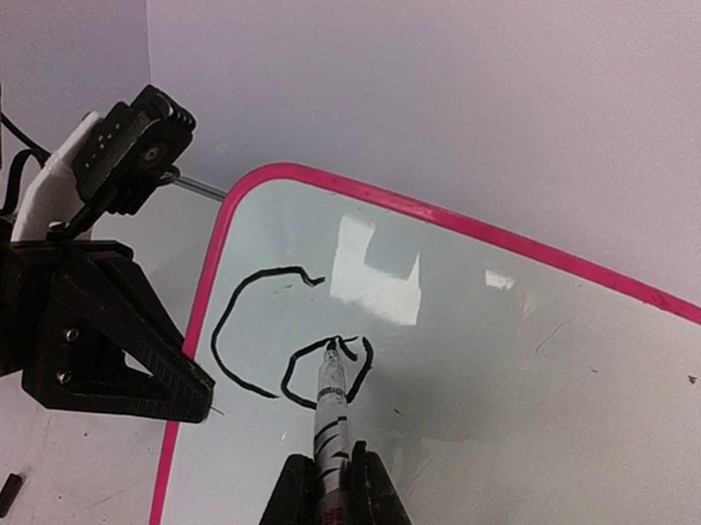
**Is pixel (338, 270) more remote from the camera than pixel (84, 37)?
Options: No | Yes**
No

**Depth to pixel (268, 229), please.
Options: 15 cm | 4 cm | 2 cm | 8 cm**
15 cm

**I'd like to know which is nearer the camera: pixel (398, 47) or pixel (211, 408).
Options: pixel (398, 47) | pixel (211, 408)**
pixel (211, 408)

**How far does the camera sit from pixel (41, 392)?
Options: 14 cm | 24 cm**
14 cm

**Camera distance of pixel (422, 456)?
Options: 4 cm | 2 cm | 14 cm | 7 cm**
14 cm

**In the actual world, pixel (398, 47) is how far from pixel (338, 270)?
Options: 81 cm | 39 cm | 56 cm**
39 cm

